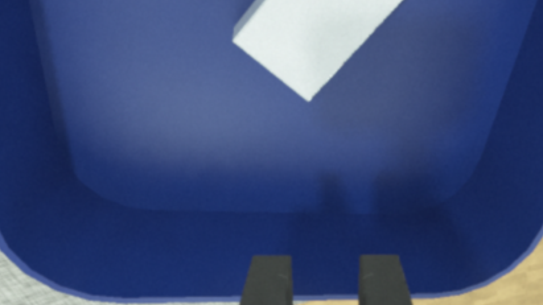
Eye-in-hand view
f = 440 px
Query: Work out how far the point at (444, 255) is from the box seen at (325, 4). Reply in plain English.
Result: Straight line: 15.0 centimetres.
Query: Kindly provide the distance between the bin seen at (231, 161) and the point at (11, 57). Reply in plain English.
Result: approx 11.0 centimetres
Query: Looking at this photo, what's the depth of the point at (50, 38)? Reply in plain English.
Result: Roughly 21.4 centimetres.
